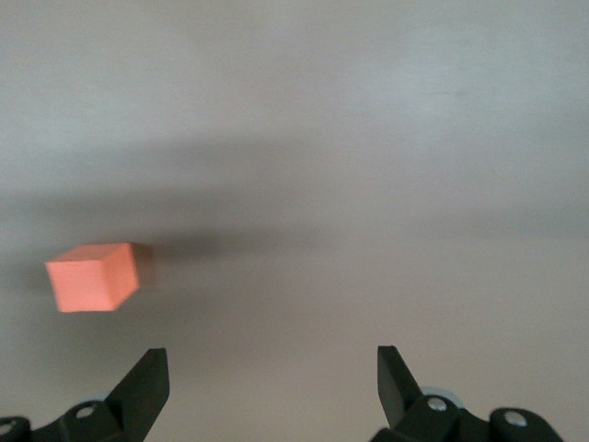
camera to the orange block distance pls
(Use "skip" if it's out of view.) Close to 35.7 centimeters.
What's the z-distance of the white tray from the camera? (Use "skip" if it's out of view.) skip
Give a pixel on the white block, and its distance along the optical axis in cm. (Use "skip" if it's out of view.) skip
